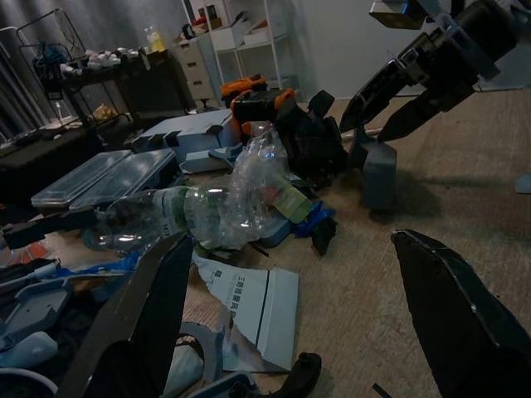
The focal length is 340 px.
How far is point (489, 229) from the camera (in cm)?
27.8
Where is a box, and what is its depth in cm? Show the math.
Location: (54, 199)
Endpoints: (39, 210), (129, 150)
Size in the image = sqrt((129 - 39)^2 + (210 - 150)^2) = 108 px
Actual size ≈ 15.7 cm
Distance = focal length * actual size / size in the image = 340 * 15.7 / 108 = 49.4 cm
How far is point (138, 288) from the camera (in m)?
0.076
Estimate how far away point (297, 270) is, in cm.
29.7
